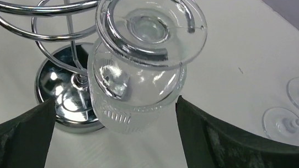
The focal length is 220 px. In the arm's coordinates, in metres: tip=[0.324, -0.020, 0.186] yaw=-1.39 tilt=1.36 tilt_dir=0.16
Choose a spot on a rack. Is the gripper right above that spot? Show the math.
Rack: at (64, 89)
Where the gripper would land: (115, 105)
Offset right in the image: about -0.062 m
Offset up in the image: about 0.078 m
Image right, in the arm's axes = (cos(yaw), sin(yaw)) = (cos(-1.39), sin(-1.39)) = (0.180, -0.984)
Image up, in the arm's axes = (-sin(yaw), cos(yaw)) = (0.984, 0.180)
Move = offset right * image right + offset up * image up = -0.062 * (0.180, -0.984) + 0.078 * (0.984, 0.180) = (0.066, 0.075) m
Goal = tip + move = (0.324, -0.020) + (0.066, 0.075) = (0.390, 0.055) m
Length of the move = sqrt(0.066^2 + 0.075^2) = 0.100 m
Lined up (within 0.02 m)? 0.100 >= 0.02, so no
